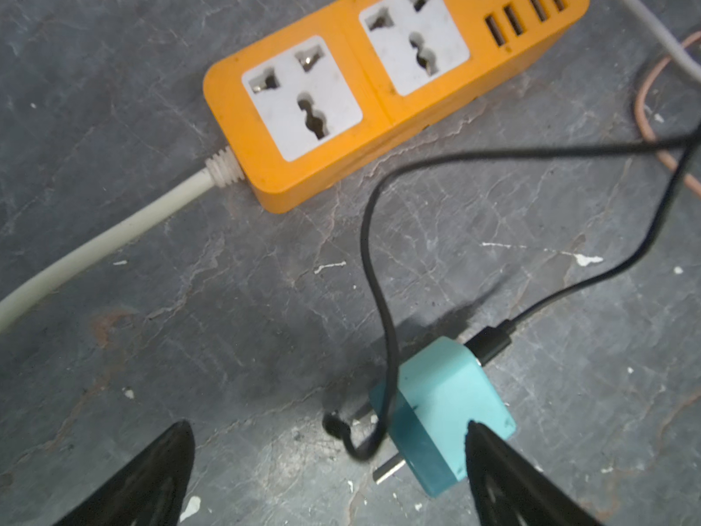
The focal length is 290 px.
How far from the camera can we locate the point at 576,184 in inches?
6.41

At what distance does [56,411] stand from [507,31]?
0.775ft

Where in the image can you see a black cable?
(366, 253)

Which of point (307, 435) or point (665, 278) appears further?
point (665, 278)

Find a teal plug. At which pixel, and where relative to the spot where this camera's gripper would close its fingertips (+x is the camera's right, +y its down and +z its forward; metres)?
(444,410), offset (0.043, 0.000, 0.021)

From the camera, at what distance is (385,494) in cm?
13.9

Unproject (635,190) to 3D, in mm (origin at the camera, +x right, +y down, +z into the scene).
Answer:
(151, -36, 169)

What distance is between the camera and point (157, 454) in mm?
72

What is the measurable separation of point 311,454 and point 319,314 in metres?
0.060

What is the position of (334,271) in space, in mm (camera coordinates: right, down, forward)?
(-8, 4, 138)

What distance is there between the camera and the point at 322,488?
13.3 centimetres

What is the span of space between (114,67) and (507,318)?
0.212 meters

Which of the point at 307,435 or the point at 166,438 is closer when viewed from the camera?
the point at 166,438

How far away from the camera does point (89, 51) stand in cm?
12.1

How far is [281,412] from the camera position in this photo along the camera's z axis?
0.131 meters

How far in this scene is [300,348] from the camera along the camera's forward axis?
0.134 meters

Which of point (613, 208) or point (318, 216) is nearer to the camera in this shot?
point (318, 216)

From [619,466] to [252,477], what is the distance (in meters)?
0.187

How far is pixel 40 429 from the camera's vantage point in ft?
0.369
